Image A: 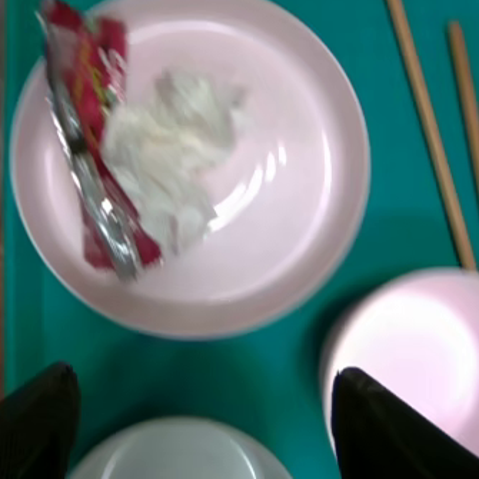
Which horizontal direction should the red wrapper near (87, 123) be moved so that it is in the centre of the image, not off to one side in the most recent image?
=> right
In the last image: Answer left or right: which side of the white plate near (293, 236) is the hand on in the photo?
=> left
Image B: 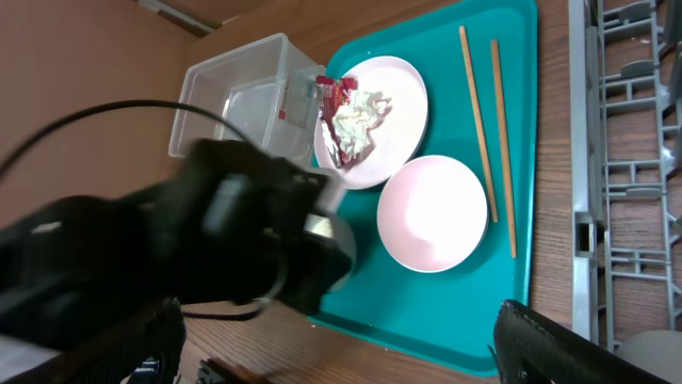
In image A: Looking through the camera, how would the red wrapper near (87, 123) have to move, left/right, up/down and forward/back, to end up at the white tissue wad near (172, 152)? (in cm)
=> right by 3.7, then down by 0.8, then forward by 3.7
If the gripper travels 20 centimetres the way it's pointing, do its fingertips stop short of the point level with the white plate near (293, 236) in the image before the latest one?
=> No
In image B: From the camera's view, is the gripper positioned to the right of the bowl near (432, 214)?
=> No
